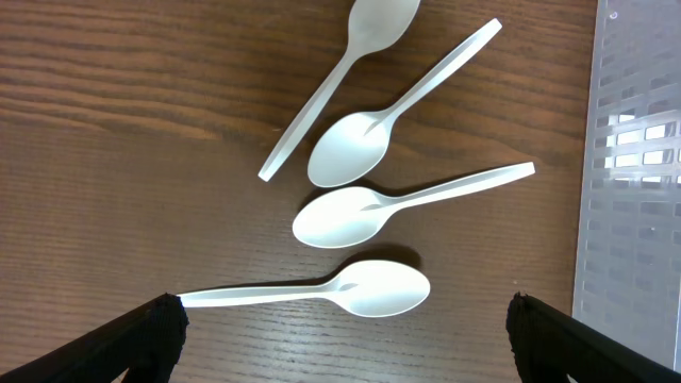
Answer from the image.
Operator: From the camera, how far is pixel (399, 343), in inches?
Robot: approx. 9.3 in
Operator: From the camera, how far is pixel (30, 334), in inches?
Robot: approx. 8.9 in
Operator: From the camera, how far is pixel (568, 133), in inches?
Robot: approx. 9.4 in
